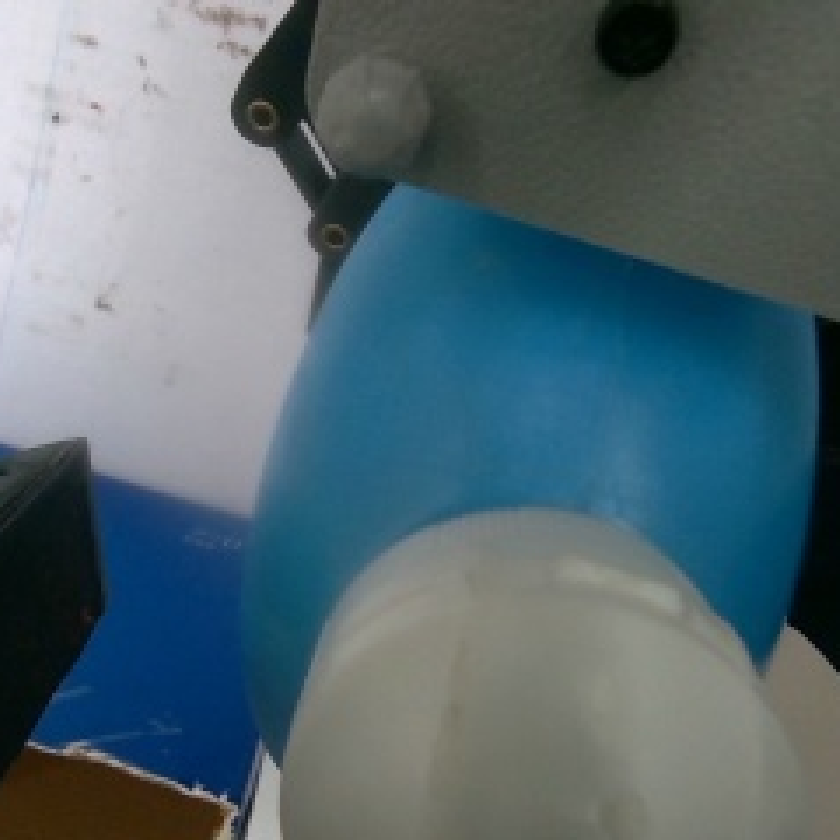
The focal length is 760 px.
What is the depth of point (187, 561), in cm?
29.7
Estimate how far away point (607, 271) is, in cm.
7.1
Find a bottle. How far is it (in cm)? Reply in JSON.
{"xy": [463, 421], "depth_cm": 7.1}
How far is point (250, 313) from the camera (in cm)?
32.6
